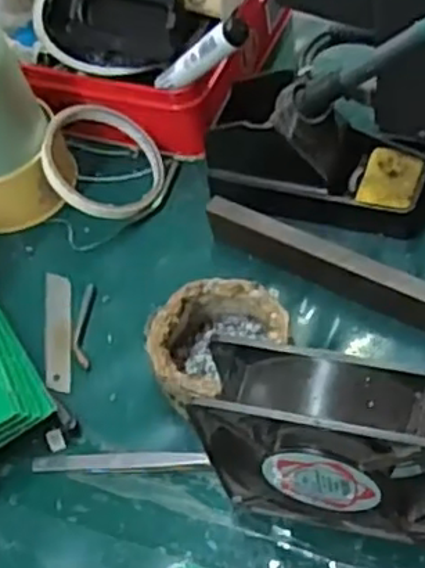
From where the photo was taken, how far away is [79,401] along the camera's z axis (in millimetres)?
508

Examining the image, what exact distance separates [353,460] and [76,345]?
0.792 ft

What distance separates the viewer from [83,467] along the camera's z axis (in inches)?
18.66

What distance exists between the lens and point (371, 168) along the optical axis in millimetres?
557

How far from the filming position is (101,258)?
0.583 metres

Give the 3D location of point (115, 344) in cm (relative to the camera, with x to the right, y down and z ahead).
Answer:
(-6.3, 4.2, 53.0)

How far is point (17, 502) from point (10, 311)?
0.482 feet

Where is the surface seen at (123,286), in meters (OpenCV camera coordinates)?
(-0.060, 0.004, 0.563)

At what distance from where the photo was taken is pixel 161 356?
468mm

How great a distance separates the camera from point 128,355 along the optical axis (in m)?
0.523

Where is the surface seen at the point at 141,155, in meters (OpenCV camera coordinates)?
(-0.051, -0.092, 0.629)

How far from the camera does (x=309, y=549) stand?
1.356ft

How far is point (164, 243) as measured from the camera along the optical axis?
58.0cm

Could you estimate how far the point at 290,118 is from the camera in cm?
53.3

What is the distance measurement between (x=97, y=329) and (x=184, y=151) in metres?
0.157

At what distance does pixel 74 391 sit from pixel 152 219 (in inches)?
5.81
